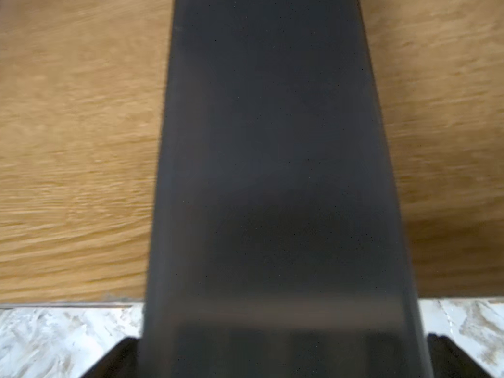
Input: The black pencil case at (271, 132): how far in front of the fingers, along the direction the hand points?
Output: Projected onto the approach axis, the distance from the fingertips to the black pencil case at (271, 132) comes to 2.6 cm.
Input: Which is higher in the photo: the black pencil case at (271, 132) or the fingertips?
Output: In the photo, the black pencil case at (271, 132) appears higher than the fingertips.
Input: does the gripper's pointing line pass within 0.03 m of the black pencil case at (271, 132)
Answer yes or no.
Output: No
